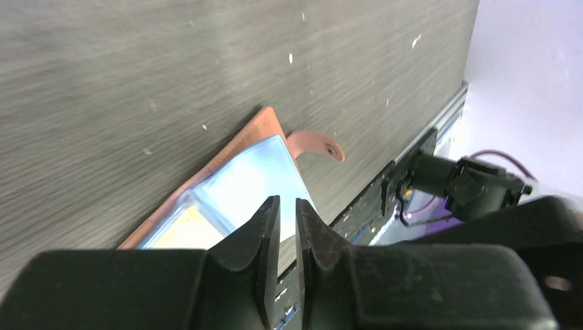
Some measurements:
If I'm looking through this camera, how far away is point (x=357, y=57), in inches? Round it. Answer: Along the camera's viewing axis, point (x=357, y=57) is 11 in out.
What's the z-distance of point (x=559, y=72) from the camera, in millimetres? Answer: Looking through the camera, point (x=559, y=72) is about 537 mm away.
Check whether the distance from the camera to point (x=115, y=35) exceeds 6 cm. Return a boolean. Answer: True
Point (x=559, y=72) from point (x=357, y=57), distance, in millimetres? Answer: As the crow flies, point (x=559, y=72) to point (x=357, y=57) is 509 mm.
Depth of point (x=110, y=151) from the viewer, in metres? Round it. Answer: The z-distance from the camera to point (x=110, y=151) is 0.14 m.
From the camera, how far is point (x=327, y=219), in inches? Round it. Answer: Point (x=327, y=219) lies at roughly 13 in from the camera.
